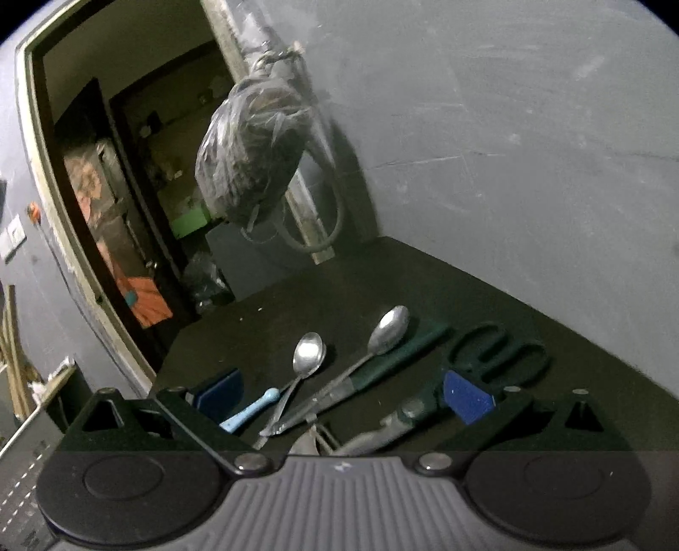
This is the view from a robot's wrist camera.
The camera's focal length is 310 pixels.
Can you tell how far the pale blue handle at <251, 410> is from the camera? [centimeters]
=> 27.1 centimeters.
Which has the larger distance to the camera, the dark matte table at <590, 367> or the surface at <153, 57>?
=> The surface at <153, 57>.
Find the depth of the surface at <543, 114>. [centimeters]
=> 14.9 centimeters.
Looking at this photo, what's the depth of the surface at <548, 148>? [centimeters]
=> 16.3 centimeters.
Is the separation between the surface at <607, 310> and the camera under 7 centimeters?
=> No.
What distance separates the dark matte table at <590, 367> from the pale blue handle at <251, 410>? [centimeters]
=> 28.8 centimeters.
